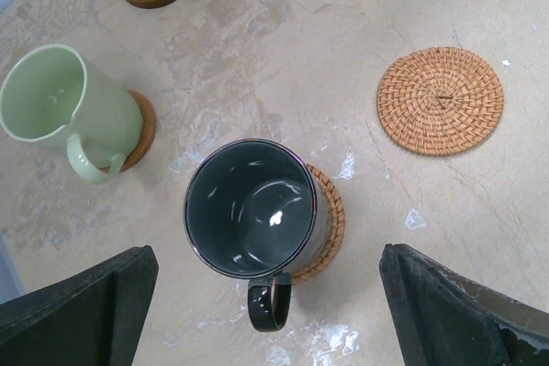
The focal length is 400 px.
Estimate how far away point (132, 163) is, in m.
0.388
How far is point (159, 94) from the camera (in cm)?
40.4
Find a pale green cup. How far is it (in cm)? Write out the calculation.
Position in the image: (59, 83)
Edge pixels: (46, 149), (98, 69)
Apparent span = sqrt((98 - 46)^2 + (149 - 69)^2) = 95 px
Real span ≈ 7.8 cm
Distance = focal length * real span / apparent span = 400 * 7.8 / 95 = 32.8 cm
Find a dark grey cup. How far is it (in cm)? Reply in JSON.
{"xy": [256, 205], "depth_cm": 33.4}
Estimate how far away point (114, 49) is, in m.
0.434
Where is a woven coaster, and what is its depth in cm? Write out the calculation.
Position in the image: (440, 94)
Edge pixels: (377, 101), (503, 101)
Apparent span = 503 - 377 = 126 px
Real span ≈ 9.9 cm
Distance = focal length * real span / apparent span = 400 * 9.9 / 126 = 31.4 cm
